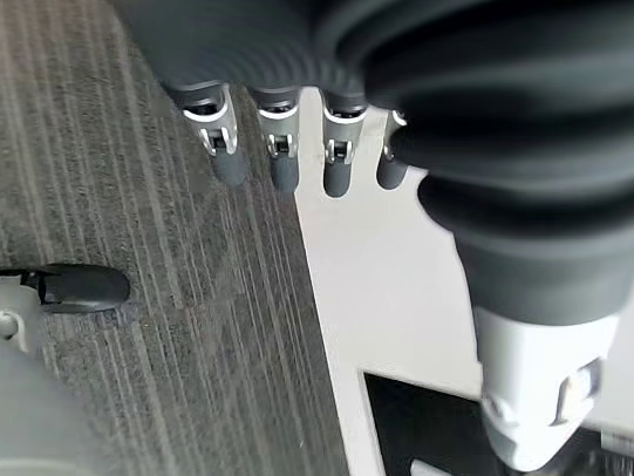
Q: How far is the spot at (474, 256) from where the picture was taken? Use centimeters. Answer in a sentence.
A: The spot at (474, 256) sits 6.3 cm from the camera.
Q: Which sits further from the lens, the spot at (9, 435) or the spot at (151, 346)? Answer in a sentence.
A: Between the spot at (151, 346) and the spot at (9, 435), the more distant from the lens is the spot at (151, 346).
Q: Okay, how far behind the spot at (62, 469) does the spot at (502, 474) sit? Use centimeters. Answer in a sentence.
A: Along the depth axis, the spot at (502, 474) lies beyond the spot at (62, 469) by 28.2 cm.
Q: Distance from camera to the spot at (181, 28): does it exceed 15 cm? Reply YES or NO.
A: NO
